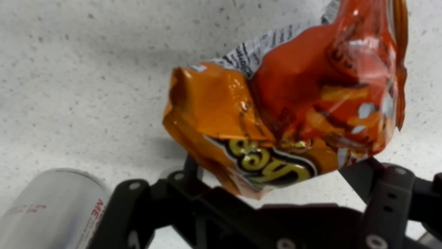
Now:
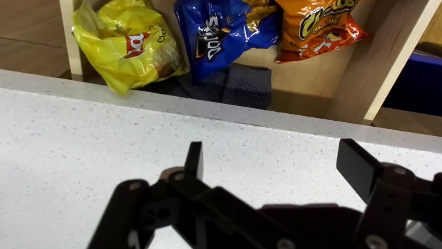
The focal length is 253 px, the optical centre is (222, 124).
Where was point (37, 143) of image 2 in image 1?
out of view
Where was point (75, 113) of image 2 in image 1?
out of view
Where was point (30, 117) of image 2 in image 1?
out of view
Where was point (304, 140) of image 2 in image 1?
out of view
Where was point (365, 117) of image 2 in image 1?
out of view
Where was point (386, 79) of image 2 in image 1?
out of view
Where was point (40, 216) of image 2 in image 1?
out of view
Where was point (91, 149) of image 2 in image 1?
out of view
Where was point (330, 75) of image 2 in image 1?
out of view
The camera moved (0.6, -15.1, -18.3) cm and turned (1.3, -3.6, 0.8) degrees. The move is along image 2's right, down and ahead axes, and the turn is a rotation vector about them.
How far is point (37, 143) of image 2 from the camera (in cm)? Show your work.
Same point in image 1: out of view, so can't triangulate
Depth ≈ 26.3 cm
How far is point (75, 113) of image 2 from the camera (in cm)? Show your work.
Same point in image 1: out of view, so can't triangulate
Depth ≈ 24.1 cm
